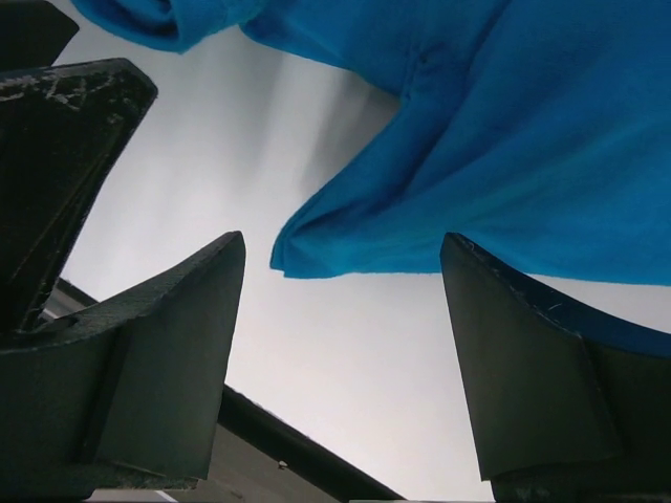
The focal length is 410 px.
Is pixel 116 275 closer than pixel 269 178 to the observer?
No

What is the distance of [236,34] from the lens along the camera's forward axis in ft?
0.622

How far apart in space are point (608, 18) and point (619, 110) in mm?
30

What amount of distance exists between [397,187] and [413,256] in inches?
1.38

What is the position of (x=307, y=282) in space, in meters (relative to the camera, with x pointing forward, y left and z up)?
(0.212, 0.017, -0.015)

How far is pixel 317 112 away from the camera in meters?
0.187

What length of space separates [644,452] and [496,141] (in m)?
0.120

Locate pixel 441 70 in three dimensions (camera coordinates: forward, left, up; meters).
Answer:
(0.152, -0.038, 0.068)

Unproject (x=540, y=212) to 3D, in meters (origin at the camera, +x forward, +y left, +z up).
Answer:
(0.158, -0.078, 0.016)

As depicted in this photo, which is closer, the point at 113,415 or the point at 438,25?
the point at 113,415

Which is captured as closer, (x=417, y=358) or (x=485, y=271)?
(x=485, y=271)

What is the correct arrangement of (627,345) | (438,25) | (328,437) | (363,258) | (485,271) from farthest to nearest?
(328,437) > (363,258) > (438,25) > (485,271) > (627,345)

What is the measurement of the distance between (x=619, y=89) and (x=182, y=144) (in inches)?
7.58

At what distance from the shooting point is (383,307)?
0.203m

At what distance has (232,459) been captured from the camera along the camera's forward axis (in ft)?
0.869

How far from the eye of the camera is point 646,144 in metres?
0.141

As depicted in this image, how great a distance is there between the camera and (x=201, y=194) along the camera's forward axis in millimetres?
218

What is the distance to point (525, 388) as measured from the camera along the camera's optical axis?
3.28 inches

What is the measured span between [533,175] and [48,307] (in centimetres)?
29.8

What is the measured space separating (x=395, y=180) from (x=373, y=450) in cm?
15.4

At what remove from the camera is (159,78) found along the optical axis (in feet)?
0.684

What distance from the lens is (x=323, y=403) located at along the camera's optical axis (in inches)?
9.06

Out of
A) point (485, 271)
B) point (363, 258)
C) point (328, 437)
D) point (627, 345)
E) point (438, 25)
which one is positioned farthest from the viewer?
point (328, 437)
